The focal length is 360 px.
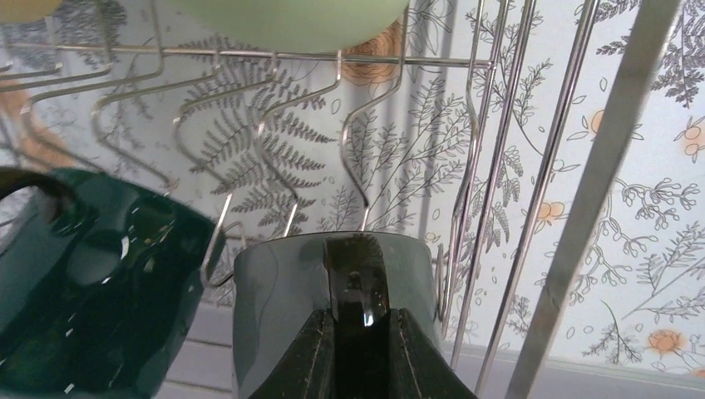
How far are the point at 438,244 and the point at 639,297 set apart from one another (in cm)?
13.2

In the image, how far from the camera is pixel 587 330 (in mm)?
245

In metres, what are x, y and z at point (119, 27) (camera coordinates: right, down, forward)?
(-0.135, -0.098, 0.204)

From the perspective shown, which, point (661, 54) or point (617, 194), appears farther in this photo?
point (617, 194)

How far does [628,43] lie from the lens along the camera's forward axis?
0.17m

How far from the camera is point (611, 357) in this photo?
25.1cm

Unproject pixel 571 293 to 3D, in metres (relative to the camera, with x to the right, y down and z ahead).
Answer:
(0.143, 0.063, 0.234)

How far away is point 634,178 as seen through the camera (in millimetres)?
196

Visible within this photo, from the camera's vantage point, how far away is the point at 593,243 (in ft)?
0.71

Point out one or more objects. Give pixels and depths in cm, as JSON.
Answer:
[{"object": "dark grey-green cup", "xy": [274, 307], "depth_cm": 11.2}, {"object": "thick silvery frame bar", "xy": [598, 183], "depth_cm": 20.0}, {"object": "shiny dark green cup", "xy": [83, 283], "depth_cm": 13.7}]

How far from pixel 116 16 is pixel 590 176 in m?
0.28

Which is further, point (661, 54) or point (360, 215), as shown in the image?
point (360, 215)

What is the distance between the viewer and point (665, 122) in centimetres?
18.2

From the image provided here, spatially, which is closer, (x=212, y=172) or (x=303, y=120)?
(x=303, y=120)

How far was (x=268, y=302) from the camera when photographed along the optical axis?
0.374 ft

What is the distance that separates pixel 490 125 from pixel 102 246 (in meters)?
0.19

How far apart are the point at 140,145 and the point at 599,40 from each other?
0.27 metres

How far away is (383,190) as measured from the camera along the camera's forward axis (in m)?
0.22
